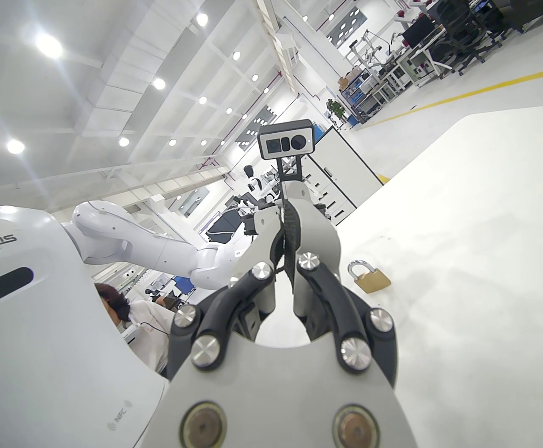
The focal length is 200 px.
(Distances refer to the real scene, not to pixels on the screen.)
the spot at pixel column 399, row 401 to the spot at pixel column 79, row 74 straight line: 425 cm
range to the spot at pixel column 462, row 357: 17 cm
the spot at pixel column 79, row 74 distance to camera: 249 cm
measured depth of the spot at pixel column 399, row 401: 18 cm
closer to camera (the spot at pixel column 140, row 189 vs the spot at pixel column 115, row 121): The spot at pixel column 115, row 121
the spot at pixel column 291, row 52 z distance from camera: 533 cm
distance camera to the spot at pixel column 404, row 344: 22 cm
